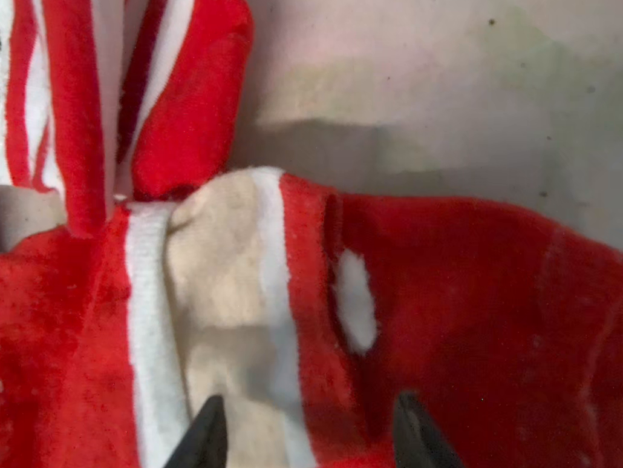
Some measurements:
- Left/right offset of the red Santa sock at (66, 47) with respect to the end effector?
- It comes to 58 mm to the left.
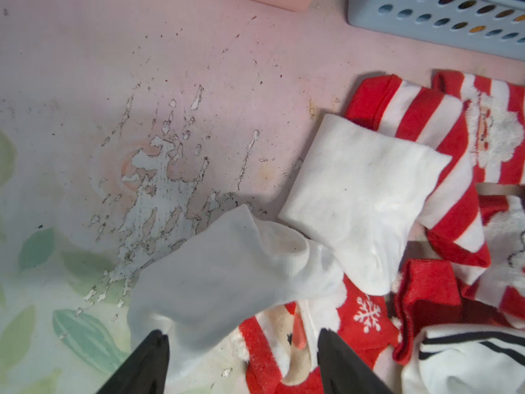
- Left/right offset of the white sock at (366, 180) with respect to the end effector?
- It comes to 79 mm to the right.
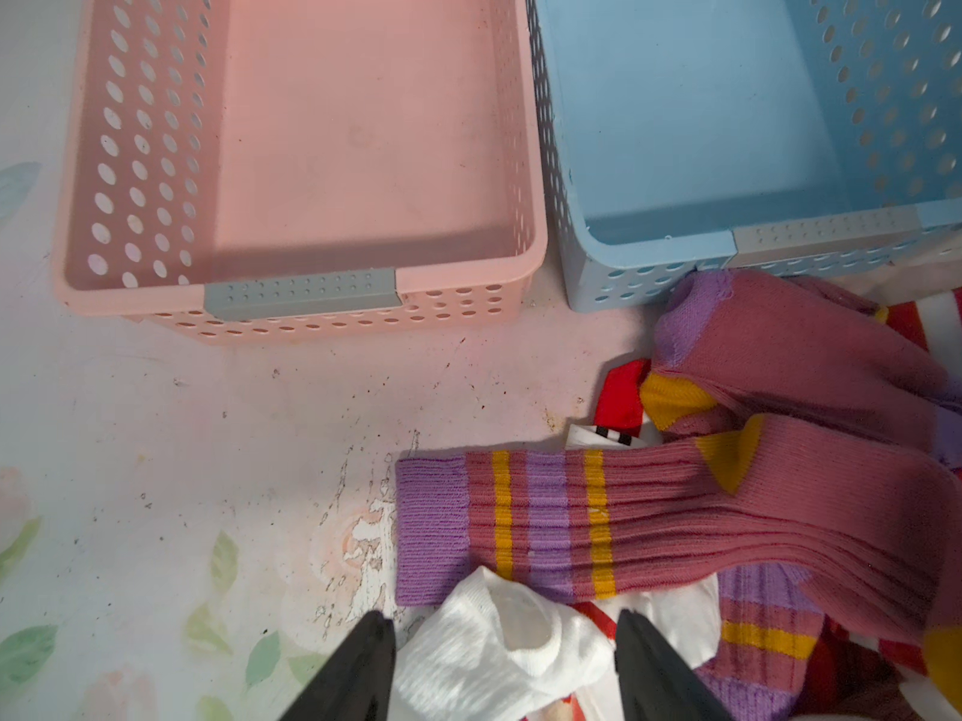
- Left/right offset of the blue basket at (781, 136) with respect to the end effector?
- It comes to 184 mm to the right.
